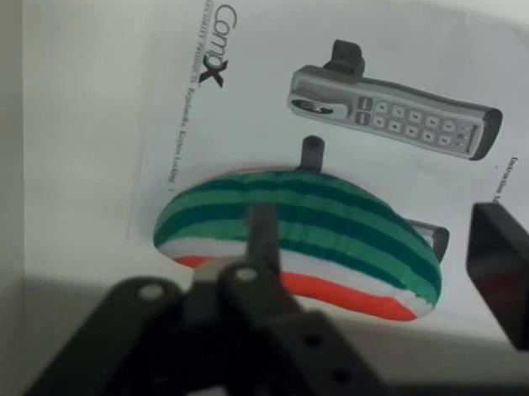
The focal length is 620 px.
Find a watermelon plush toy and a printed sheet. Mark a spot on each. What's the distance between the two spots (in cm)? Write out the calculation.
Watermelon plush toy: at (343, 227), depth ≈ 25.5 cm
Printed sheet: at (416, 42), depth ≈ 26.9 cm
Difference across the image ≈ 8.6 cm
Depth difference = 26.9 − 25.5 = 1.4 cm
Total distance = √(difference across the image² + depth difference²) = √(8.6² + 1.4²) = 8.7 cm
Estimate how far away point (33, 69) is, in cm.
28.8
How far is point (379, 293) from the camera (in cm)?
26.2
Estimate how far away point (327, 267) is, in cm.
24.9
